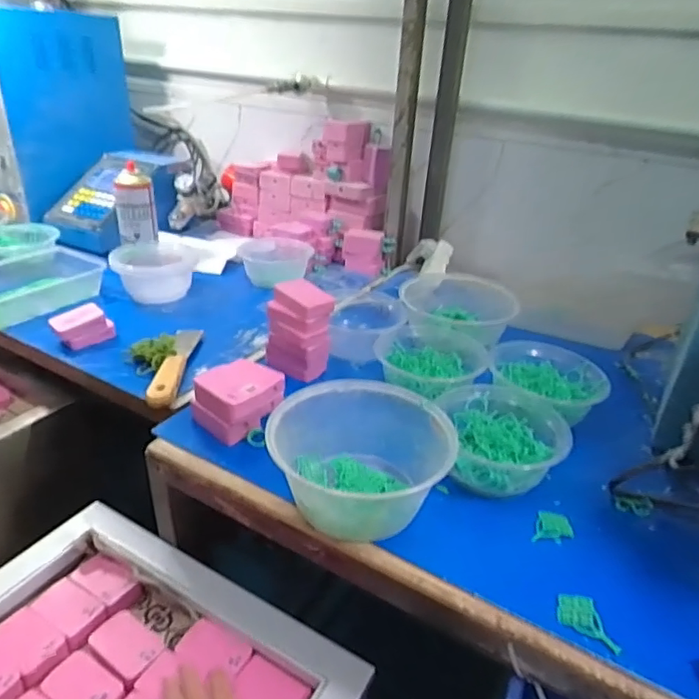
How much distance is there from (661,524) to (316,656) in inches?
14.02

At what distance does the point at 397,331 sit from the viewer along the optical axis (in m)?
0.724

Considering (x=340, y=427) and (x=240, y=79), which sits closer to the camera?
(x=340, y=427)

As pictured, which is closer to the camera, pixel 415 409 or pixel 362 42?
pixel 415 409

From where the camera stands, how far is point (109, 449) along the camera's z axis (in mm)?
807

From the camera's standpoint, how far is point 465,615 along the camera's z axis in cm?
43.6

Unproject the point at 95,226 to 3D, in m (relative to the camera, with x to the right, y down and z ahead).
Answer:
(-0.479, -0.231, 1.042)

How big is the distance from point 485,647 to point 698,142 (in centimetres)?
75.1

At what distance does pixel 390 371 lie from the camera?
65.1cm

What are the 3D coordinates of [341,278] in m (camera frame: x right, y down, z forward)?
(-0.016, -0.131, 1.023)

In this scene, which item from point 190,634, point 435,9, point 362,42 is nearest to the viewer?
point 190,634

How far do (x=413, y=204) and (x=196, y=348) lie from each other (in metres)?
0.499

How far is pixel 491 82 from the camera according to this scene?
3.669 feet

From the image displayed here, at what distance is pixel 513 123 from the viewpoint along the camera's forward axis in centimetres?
110.8

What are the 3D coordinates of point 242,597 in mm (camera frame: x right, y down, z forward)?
(-116, 269, 601)

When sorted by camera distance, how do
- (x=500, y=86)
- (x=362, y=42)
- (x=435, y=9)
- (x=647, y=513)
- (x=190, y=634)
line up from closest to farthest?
1. (x=647, y=513)
2. (x=190, y=634)
3. (x=435, y=9)
4. (x=362, y=42)
5. (x=500, y=86)

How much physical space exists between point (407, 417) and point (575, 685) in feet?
0.831

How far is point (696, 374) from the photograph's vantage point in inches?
21.19

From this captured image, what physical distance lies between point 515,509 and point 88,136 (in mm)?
1074

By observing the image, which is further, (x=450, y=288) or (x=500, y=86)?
(x=500, y=86)

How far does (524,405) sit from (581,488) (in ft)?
0.328

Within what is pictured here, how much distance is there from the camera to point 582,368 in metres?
0.659

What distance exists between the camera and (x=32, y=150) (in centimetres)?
104.0
